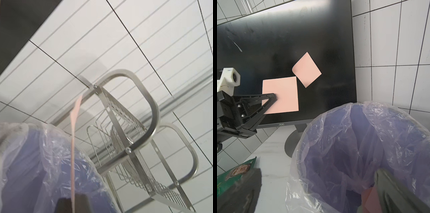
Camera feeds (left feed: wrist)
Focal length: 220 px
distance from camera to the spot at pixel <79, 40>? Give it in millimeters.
roughly 461mm

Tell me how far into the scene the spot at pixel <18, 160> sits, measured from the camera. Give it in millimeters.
roughly 249mm

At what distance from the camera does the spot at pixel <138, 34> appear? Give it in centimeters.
roughly 52.8cm

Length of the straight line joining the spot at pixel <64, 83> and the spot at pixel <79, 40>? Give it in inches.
roughly 4.7in

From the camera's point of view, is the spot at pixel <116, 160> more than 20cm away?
yes

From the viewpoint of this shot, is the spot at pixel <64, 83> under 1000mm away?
yes

